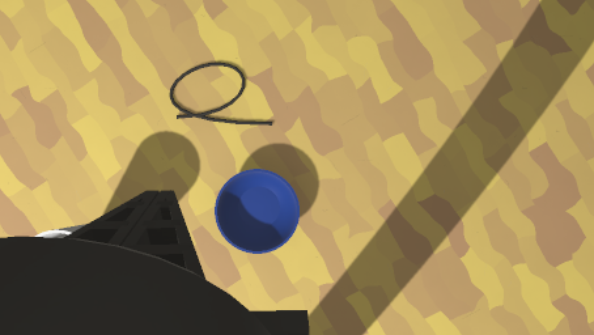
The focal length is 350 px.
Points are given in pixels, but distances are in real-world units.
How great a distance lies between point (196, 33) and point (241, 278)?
12.41 inches

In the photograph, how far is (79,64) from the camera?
17.02 inches

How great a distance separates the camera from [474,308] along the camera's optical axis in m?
0.466

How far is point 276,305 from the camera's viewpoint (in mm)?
456

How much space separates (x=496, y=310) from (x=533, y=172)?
180mm

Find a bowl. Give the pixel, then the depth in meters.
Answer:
(257,211), 0.446 meters

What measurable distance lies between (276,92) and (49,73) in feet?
0.956

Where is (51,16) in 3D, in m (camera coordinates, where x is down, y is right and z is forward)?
(-0.192, -0.312, 0.428)

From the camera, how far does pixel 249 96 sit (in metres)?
0.442

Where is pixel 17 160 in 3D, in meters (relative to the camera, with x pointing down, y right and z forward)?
(-0.009, -0.360, 0.435)

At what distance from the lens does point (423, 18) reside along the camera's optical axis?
0.446 meters

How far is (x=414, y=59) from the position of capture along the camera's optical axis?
1.469 ft

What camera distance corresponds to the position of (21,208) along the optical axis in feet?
1.437

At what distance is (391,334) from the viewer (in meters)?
0.464
